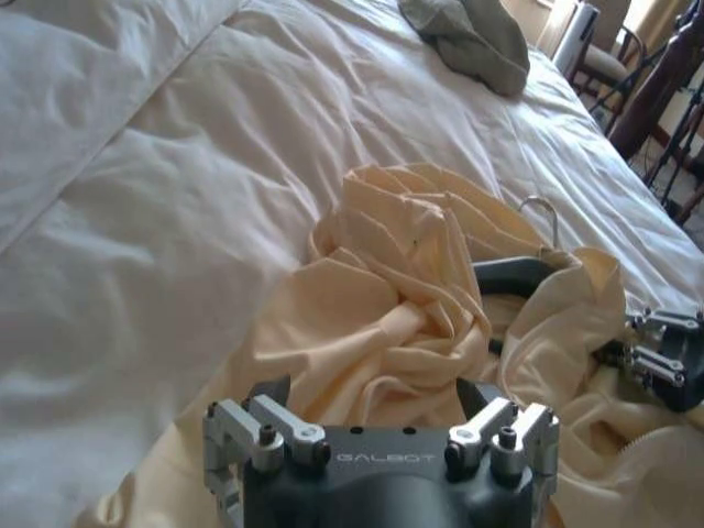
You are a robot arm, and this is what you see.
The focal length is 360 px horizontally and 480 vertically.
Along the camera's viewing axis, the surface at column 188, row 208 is 38.1 cm out.
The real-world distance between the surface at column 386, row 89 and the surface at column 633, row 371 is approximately 54.4 cm.
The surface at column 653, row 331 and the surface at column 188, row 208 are 51.4 cm apart.
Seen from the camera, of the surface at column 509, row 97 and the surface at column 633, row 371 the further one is the surface at column 509, row 97.
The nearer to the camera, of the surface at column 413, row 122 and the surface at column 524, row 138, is the surface at column 413, row 122.
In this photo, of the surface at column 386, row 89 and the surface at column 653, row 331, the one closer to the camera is the surface at column 653, row 331.
